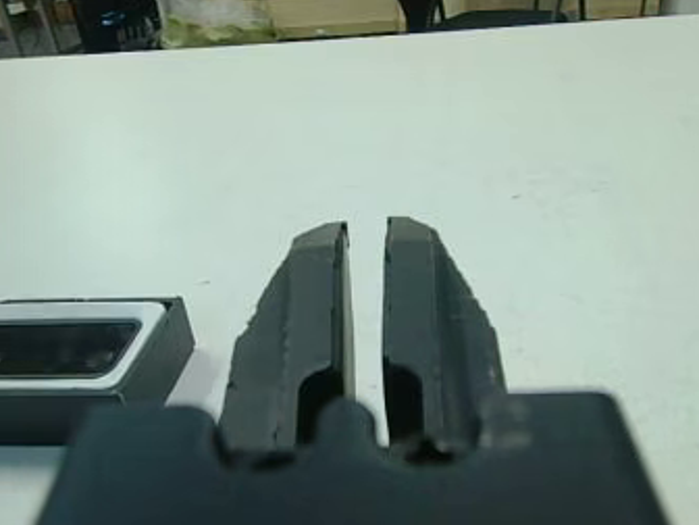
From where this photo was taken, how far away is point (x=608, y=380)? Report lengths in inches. Looks like 7.1 inches.
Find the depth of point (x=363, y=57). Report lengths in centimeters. Point (x=363, y=57) sits about 57.3 centimeters away.
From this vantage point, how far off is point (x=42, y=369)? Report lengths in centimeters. It's roughly 18.3 centimeters from the lens.
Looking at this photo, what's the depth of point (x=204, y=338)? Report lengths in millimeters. Approximately 220 millimeters.
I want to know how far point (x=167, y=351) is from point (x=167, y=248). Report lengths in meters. They're about 0.096 meters apart.
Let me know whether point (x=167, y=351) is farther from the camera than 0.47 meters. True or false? false
